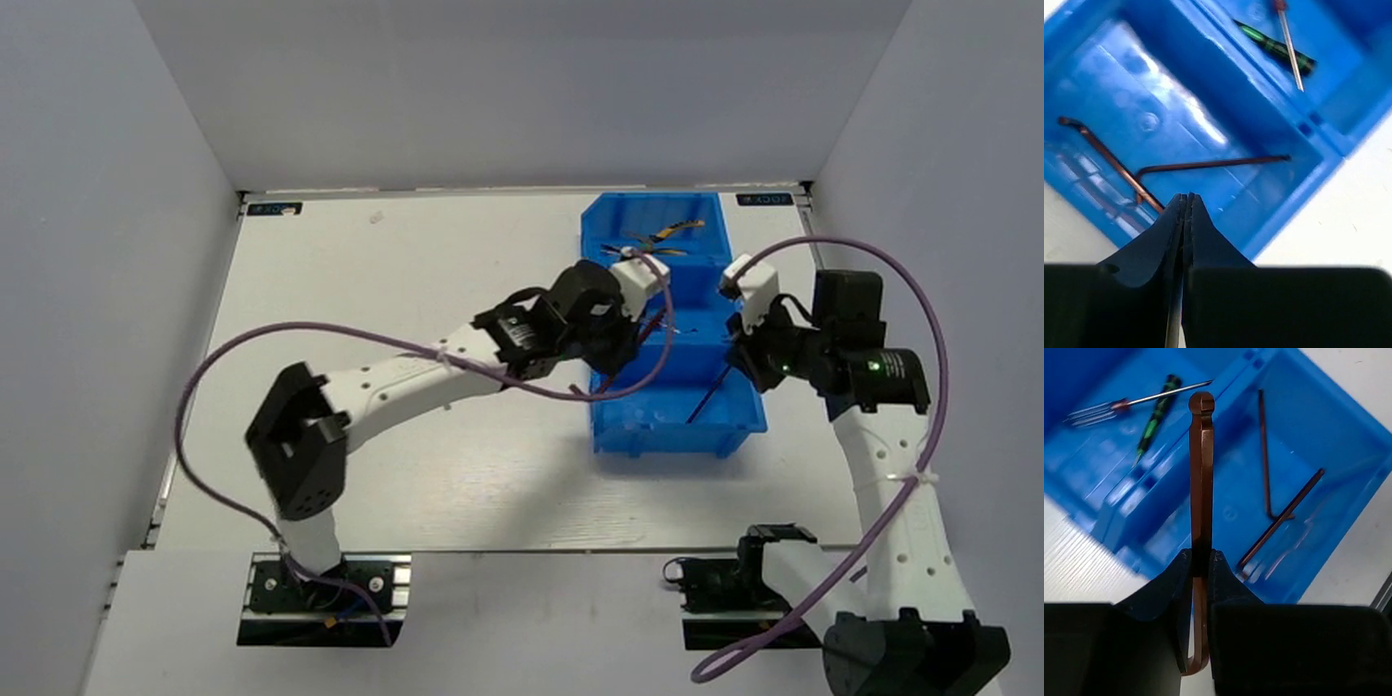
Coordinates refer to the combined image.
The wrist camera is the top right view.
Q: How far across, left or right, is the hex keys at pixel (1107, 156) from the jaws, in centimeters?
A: left 8.4 cm
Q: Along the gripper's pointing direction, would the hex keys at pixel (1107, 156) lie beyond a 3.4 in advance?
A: yep
